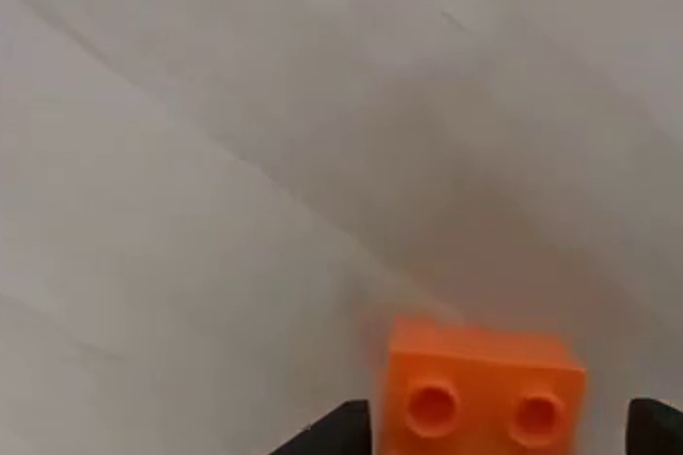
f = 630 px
Prompt: Say how far the tool tip is from the orange block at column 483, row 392.
Response: The gap is 20 millimetres.

